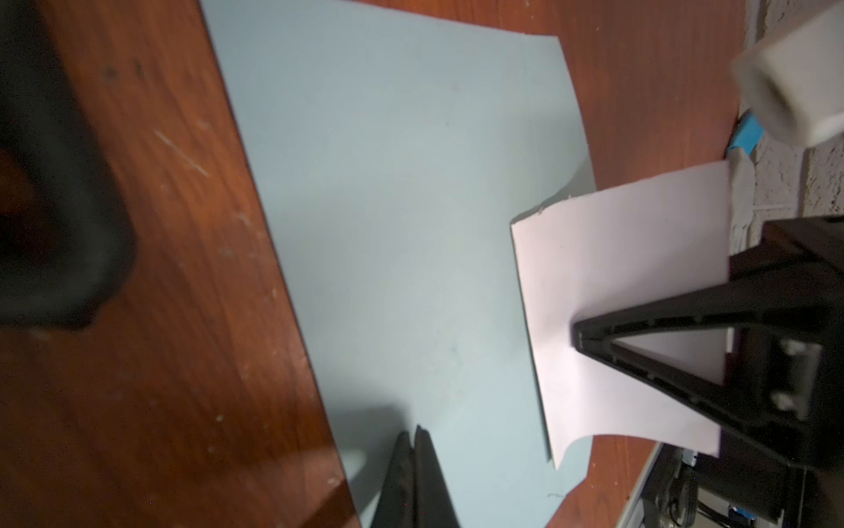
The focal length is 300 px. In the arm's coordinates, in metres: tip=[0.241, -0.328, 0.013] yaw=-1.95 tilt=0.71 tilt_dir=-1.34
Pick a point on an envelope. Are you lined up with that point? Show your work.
Envelope: pixel (388, 229)
Spot straight below the gripper: (400, 436)
Offset right in the picture ≈ -0.005 m
Offset up in the picture ≈ 0.064 m
Picture right, in the arm's axes = (cos(yaw), sin(yaw)) = (cos(-1.95), sin(-1.95)) = (-0.370, -0.929)
Picture up, in the arm's axes = (-sin(yaw), cos(yaw)) = (0.929, -0.370)
Move = offset right · picture right + offset up · picture up = -0.005 · (-0.370, -0.929) + 0.064 · (0.929, -0.370) = (0.061, -0.019) m
New position = tip + move = (0.241, -0.328) + (0.061, -0.019) = (0.302, -0.347) m
Distance to move = √(0.061² + (-0.019)²) = 0.064 m
Lined up (within 0.02 m)? 0.064 ≥ 0.02, so no
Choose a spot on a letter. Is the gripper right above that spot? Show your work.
Letter: pixel (607, 274)
Spot straight below the gripper: (400, 436)
Offset right in the picture ≈ 0.098 m
Offset up in the picture ≈ 0.048 m
Picture right, in the arm's axes = (cos(yaw), sin(yaw)) = (cos(-1.95), sin(-1.95)) = (-0.370, -0.929)
Picture up, in the arm's axes = (-sin(yaw), cos(yaw)) = (0.929, -0.370)
Move = offset right · picture right + offset up · picture up = 0.098 · (-0.370, -0.929) + 0.048 · (0.929, -0.370) = (0.008, -0.109) m
New position = tip + move = (0.241, -0.328) + (0.008, -0.109) = (0.249, -0.437) m
Distance to move = √(0.008² + (-0.109)²) = 0.109 m
Lined up (within 0.02 m)? 0.109 ≥ 0.02, so no
